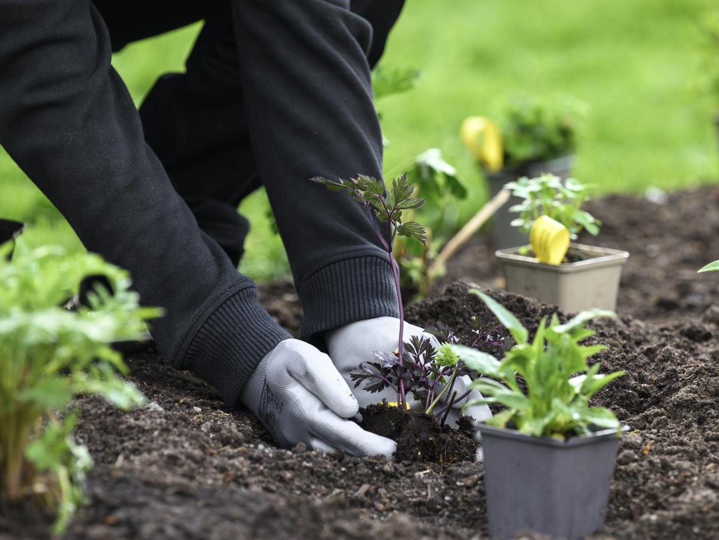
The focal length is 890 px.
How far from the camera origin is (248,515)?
3.51 ft

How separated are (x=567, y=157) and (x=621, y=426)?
7.31ft

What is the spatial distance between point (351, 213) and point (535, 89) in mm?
4350

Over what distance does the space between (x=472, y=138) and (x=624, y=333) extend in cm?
158

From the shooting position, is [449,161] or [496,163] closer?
[496,163]

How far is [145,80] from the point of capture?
17.5ft

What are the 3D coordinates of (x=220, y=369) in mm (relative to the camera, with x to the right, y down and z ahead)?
(-243, 173, 1558)

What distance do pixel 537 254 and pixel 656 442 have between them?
0.71m

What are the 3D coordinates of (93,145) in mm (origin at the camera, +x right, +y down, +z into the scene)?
(-446, -208, 1496)

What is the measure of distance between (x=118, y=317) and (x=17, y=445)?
0.20 metres

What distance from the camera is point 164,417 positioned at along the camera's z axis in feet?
4.50

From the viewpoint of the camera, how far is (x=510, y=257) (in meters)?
2.08

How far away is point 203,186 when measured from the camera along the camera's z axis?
89.8 inches

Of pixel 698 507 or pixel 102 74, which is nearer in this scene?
pixel 698 507

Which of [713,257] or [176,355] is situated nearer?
[176,355]

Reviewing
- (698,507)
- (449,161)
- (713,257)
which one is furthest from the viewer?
(449,161)

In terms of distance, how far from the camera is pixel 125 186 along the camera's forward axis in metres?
1.51

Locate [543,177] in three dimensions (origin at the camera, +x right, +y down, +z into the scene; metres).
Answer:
(0.42, -0.21, 2.02)

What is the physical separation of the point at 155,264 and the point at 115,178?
16 cm

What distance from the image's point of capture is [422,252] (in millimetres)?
2229

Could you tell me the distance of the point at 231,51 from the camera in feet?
7.23

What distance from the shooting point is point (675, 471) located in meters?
1.26

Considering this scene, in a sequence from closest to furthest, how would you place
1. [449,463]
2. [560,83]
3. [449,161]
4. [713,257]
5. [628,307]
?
[449,463], [628,307], [713,257], [449,161], [560,83]
